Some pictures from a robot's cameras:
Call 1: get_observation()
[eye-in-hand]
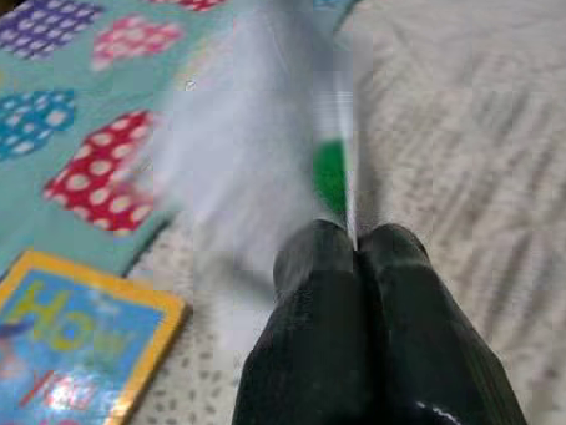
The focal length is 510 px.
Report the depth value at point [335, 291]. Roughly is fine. 7 cm
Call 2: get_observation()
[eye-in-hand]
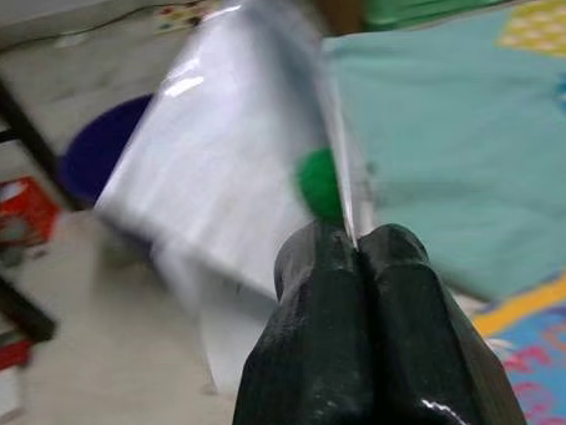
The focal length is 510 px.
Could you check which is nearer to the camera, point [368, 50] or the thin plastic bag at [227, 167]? the thin plastic bag at [227, 167]
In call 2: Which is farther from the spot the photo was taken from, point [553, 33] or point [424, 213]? point [553, 33]
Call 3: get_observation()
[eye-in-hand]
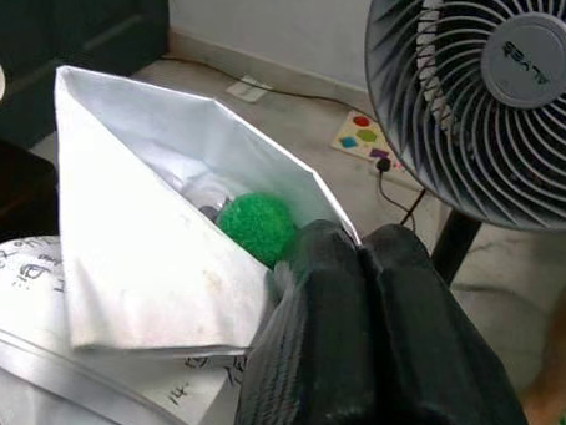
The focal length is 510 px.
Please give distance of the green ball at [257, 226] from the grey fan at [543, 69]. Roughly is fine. 30 cm
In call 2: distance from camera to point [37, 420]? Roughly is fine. 88 cm
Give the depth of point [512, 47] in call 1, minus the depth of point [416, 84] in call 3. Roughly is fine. 16 cm
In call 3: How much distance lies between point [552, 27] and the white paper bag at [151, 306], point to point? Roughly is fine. 33 cm
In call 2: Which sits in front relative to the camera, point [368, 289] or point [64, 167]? point [368, 289]
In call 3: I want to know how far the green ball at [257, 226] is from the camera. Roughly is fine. 11 cm
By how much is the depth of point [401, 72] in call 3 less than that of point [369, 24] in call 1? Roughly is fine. 24 cm
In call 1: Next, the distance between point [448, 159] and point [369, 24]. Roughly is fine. 26 cm
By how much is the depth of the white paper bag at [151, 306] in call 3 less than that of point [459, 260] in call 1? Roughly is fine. 32 cm
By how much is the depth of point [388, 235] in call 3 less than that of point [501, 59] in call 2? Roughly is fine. 49 cm
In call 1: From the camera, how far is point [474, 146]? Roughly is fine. 48 cm
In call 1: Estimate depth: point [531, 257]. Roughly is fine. 39 cm
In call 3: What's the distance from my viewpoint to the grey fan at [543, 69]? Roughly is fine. 33 cm
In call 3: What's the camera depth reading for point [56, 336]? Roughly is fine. 9 cm
